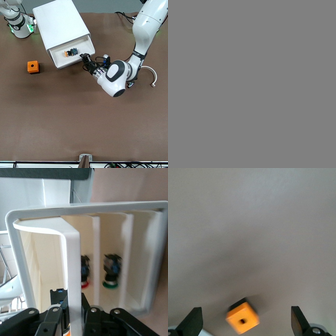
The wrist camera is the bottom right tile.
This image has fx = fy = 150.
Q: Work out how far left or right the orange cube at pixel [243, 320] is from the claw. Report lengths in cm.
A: Left: 3.1 cm
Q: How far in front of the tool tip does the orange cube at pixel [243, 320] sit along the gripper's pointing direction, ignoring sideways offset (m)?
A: 0.314 m
